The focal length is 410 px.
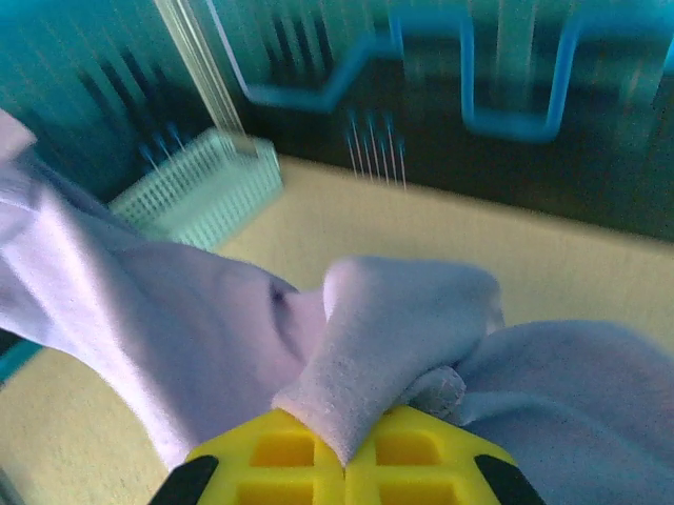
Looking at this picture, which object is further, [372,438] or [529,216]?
[529,216]

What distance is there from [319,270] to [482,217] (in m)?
0.277

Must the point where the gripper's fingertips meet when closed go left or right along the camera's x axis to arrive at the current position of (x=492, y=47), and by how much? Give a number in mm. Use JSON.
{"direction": "right", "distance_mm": 188}

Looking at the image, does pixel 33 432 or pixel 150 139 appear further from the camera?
pixel 150 139

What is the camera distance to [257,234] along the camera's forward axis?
76.3 cm

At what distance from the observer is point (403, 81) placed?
610mm

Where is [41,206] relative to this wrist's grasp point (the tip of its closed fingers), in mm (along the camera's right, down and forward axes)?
(-168, -63, 136)

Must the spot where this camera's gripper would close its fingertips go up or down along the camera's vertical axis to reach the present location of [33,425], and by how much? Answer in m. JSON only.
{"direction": "down", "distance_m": 0.210}

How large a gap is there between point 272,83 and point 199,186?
0.281 meters

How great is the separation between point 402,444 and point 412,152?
0.668 metres

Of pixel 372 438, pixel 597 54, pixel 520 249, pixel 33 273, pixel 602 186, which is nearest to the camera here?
pixel 372 438

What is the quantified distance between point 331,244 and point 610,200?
0.412 m

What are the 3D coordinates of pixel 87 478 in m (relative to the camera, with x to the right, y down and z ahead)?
(-0.318, 0.281, 0.517)

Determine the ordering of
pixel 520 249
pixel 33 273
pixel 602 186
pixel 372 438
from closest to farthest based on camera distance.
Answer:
pixel 372 438
pixel 33 273
pixel 602 186
pixel 520 249

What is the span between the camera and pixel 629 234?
22.39 inches

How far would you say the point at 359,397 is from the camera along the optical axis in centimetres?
7.5

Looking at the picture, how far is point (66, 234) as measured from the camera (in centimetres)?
22.2

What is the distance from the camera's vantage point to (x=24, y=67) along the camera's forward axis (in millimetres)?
619

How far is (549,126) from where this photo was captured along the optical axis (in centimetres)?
53.2

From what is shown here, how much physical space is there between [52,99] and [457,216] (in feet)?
2.245

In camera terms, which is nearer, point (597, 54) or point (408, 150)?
point (597, 54)

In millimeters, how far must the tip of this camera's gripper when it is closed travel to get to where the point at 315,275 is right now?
572

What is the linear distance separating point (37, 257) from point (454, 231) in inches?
21.94

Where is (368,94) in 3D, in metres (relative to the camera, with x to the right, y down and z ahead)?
(0.048, -0.263, 0.665)

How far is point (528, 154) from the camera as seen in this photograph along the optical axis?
0.575m

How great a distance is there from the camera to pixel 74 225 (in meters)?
0.224

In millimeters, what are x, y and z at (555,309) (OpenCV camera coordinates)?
(280, 69, 529)
